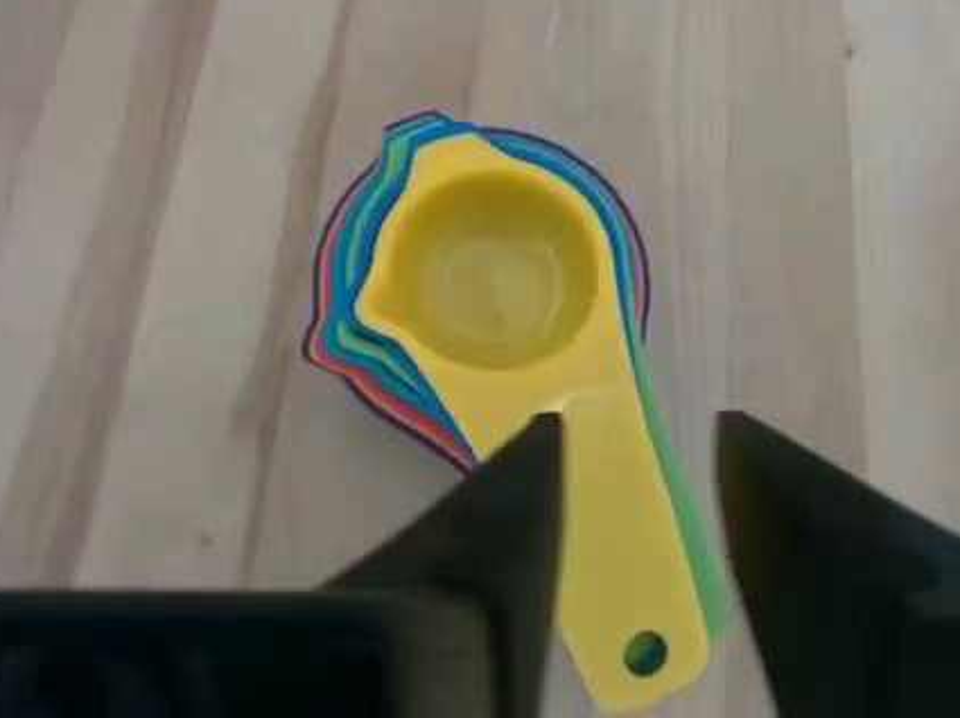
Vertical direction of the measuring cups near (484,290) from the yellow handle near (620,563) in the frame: up
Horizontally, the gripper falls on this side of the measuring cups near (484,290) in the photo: right
